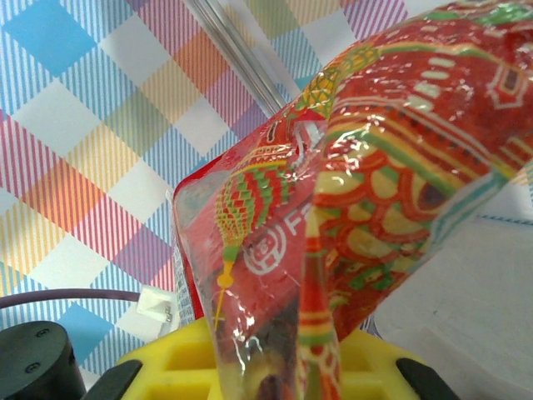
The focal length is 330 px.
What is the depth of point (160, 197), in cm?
62.2
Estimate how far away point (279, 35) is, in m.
0.583
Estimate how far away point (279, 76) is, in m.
0.670
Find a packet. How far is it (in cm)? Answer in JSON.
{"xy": [313, 217], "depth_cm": 5.9}
